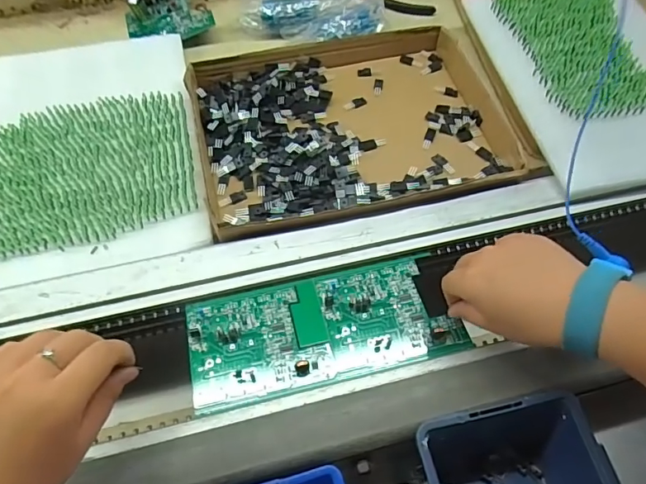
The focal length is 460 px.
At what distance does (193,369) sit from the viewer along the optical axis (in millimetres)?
359

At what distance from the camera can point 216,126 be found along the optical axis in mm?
492

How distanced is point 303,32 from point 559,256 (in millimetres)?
410

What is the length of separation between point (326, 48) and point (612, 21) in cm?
33.4

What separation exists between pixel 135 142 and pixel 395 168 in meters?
0.27

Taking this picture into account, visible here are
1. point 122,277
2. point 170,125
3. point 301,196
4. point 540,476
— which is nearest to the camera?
point 540,476

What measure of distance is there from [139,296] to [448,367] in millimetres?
258

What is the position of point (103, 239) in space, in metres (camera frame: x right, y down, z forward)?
(-0.202, -0.003, 0.427)

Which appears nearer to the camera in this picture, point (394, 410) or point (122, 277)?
point (394, 410)

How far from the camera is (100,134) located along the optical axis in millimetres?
493

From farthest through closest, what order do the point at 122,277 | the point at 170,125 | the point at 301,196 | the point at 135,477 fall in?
the point at 170,125 > the point at 301,196 > the point at 122,277 > the point at 135,477

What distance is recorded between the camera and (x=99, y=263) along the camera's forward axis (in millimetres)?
407

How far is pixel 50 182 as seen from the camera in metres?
0.46

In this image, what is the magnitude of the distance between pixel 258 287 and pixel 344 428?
0.460 ft

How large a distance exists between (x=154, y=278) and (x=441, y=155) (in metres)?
0.31

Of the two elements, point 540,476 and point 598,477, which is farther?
point 540,476

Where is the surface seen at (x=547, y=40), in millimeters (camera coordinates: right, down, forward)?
(258, -232, 532)

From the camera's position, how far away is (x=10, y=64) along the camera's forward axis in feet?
1.73

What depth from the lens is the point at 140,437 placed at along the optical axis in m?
0.32

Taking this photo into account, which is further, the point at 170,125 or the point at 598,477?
the point at 170,125

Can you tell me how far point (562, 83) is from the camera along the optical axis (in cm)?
49.7

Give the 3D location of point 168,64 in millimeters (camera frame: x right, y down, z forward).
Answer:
(-182, -208, 543)

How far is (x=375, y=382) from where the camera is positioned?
1.125 feet
